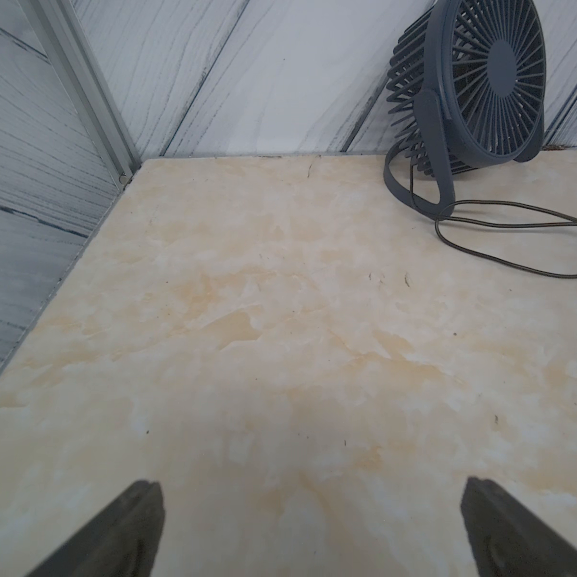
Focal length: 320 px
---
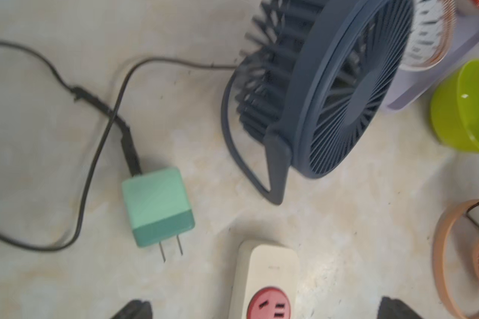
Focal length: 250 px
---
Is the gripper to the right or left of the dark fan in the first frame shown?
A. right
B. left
B.

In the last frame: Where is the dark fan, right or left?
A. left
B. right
B.

